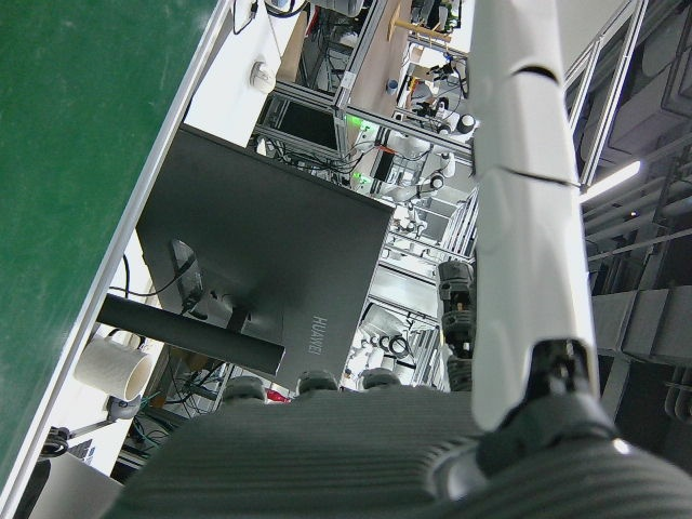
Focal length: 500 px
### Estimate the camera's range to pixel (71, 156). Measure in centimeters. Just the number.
22.1

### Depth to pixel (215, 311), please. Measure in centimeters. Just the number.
73.7

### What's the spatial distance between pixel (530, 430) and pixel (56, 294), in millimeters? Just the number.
236

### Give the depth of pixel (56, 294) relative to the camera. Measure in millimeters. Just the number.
242

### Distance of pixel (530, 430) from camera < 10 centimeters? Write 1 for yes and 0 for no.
1

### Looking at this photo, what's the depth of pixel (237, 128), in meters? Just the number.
1.137

